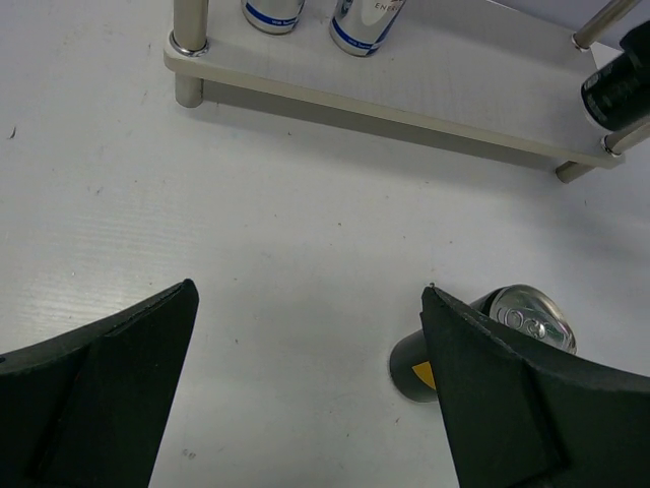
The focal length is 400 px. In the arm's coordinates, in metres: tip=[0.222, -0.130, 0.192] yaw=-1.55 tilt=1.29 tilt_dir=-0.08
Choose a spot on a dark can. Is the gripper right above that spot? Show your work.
Dark can: pixel (614, 94)
Going straight down, the gripper lands at: (235, 353)
Error right in the image: about 0.270 m
Error up in the image: about 0.206 m
Image right, in the arm's axes = (cos(yaw), sin(yaw)) = (cos(-1.55), sin(-1.55)) = (0.021, -1.000)
Image up, in the arm's axes = (-sin(yaw), cos(yaw)) = (1.000, 0.021)
Move = error right * image right + error up * image up = 0.270 * (0.021, -1.000) + 0.206 * (1.000, 0.021) = (0.212, -0.266) m
Goal = tip + move = (0.222, -0.130) + (0.212, -0.266) = (0.434, -0.396) m
Length of the move = sqrt(0.212^2 + (-0.266)^2) = 0.340 m
Lined up (within 0.02 m)? 0.340 >= 0.02, so no
